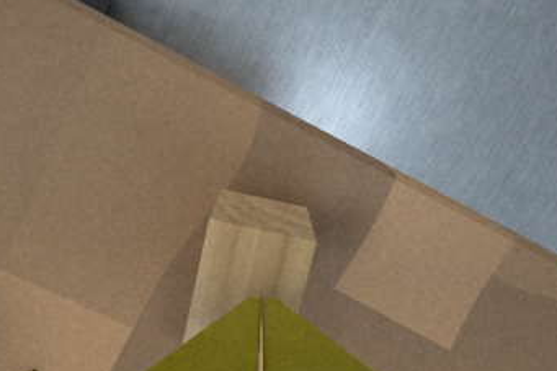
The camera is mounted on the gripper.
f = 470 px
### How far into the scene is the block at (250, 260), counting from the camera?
About 142 mm.

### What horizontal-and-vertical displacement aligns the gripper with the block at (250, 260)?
Jog 3 mm to the left and 16 mm up.

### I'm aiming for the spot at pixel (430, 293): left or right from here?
Going by the photo, right.

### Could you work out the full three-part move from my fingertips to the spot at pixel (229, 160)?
You'd move 12 mm to the left, 40 mm up and 40 mm forward.

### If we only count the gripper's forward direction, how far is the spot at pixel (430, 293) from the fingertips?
The spot at pixel (430, 293): 40 mm.

